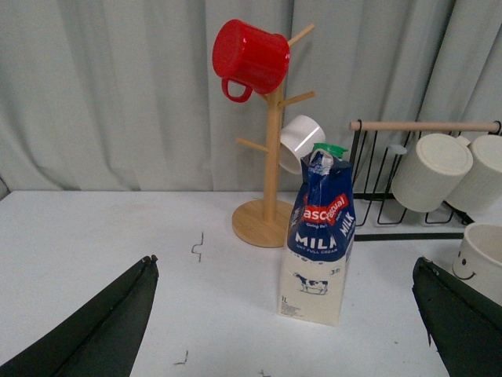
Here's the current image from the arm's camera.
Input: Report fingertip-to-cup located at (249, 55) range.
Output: Estimated at 303 millimeters.
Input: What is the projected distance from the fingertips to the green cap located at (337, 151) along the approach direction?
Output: Roughly 206 millimeters ahead of the tips.
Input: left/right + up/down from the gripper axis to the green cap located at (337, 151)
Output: The gripper should go 76 millimeters to the right and 47 millimeters down.
